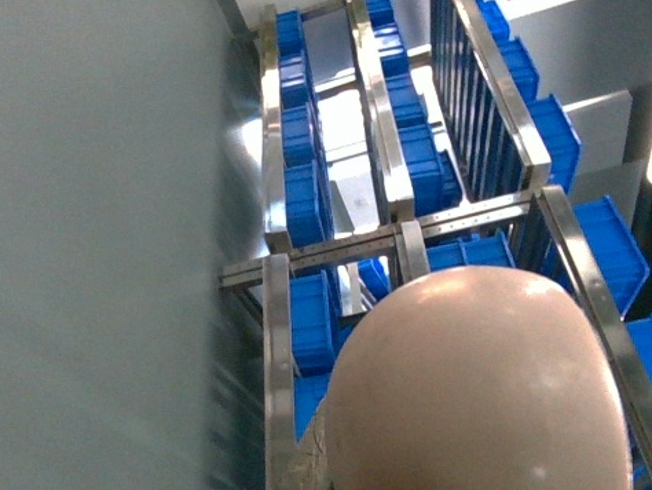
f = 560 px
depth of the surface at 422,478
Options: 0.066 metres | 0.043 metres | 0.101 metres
0.066 metres
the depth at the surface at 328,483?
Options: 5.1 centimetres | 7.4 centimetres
7.4 centimetres
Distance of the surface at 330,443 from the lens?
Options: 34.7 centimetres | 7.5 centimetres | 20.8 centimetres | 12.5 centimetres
7.5 centimetres
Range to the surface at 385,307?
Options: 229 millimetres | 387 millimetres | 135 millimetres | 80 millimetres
80 millimetres
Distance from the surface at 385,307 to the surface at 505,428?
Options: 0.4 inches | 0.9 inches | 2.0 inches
0.9 inches
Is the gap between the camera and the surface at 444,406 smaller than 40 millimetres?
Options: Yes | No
No
